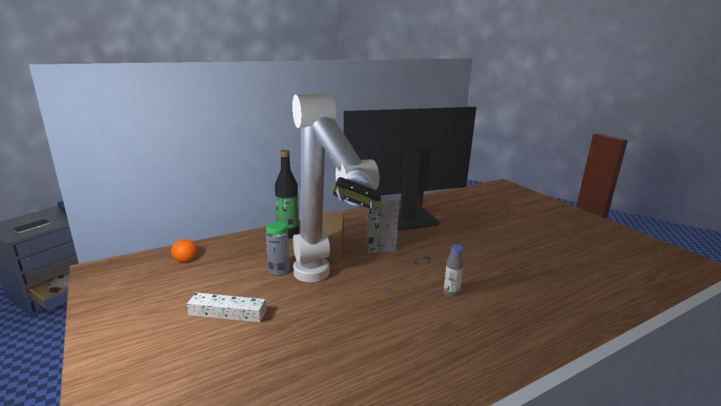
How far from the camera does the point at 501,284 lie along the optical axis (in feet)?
4.12

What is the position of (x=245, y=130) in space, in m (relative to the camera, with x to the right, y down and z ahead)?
(-0.463, -0.294, 1.744)

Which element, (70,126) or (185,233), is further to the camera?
(185,233)

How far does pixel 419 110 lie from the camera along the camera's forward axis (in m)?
1.51

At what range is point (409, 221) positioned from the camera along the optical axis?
1.62m

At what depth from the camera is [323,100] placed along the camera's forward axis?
103.3 centimetres

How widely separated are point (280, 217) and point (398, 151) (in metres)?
0.48

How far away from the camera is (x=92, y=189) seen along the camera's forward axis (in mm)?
1540

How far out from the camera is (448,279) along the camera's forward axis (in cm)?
118.0

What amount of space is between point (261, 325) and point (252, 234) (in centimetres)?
50.8

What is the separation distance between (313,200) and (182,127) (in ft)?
2.53

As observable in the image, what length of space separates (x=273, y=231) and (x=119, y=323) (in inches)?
17.02

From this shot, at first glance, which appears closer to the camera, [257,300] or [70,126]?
[257,300]

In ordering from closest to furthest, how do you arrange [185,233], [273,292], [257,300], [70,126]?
1. [257,300]
2. [273,292]
3. [70,126]
4. [185,233]

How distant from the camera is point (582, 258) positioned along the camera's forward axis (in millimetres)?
1413

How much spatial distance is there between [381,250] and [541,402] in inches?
32.87

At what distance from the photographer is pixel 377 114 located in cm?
146.5

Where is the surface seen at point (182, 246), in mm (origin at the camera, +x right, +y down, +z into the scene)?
(-532, 131, 1290)

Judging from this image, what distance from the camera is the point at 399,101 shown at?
6.801 feet

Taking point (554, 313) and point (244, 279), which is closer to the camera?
point (554, 313)

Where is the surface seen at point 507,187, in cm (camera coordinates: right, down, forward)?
(69.2, -7.4, 203.7)

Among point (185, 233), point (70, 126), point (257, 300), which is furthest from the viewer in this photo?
point (185, 233)

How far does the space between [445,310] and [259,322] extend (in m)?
0.48
